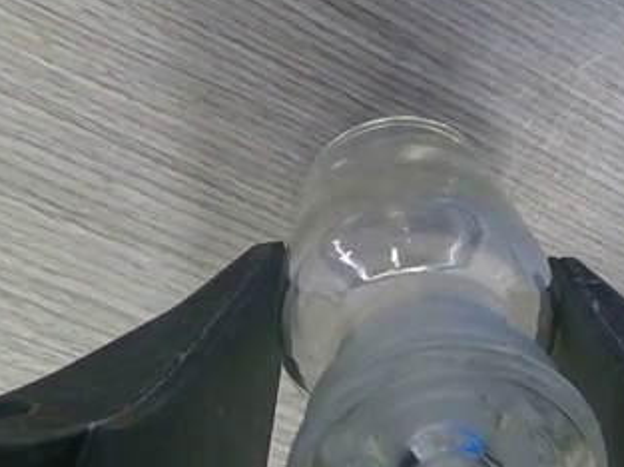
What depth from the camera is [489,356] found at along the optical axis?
0.087 m

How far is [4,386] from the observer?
7.65 inches

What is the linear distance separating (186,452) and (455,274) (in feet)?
0.142

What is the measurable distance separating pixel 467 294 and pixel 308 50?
0.240ft

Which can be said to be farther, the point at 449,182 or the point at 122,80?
the point at 122,80

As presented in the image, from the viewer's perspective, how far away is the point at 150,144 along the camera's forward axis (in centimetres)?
16.9

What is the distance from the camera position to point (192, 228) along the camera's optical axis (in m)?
0.177

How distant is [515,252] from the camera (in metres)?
0.118

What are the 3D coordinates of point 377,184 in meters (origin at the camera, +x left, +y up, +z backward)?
(-0.011, 0.008, -0.131)

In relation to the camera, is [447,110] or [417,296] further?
[447,110]

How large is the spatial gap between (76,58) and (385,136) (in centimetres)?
6.4

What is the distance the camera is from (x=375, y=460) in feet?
0.298

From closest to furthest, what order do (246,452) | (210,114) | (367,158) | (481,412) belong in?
(481,412) → (246,452) → (367,158) → (210,114)

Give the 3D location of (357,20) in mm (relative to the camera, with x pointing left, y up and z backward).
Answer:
(-9, 43, -157)

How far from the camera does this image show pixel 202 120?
0.167m

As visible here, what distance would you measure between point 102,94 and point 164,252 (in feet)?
0.121

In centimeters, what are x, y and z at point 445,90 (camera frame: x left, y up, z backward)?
(-2.8, 3.0, -16.2)

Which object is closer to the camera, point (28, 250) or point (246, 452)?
point (246, 452)

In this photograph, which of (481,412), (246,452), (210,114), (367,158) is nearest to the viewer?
(481,412)

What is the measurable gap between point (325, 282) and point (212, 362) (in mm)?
25

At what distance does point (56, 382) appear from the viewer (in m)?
0.090

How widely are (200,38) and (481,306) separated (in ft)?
0.283

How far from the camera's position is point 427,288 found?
0.107 meters
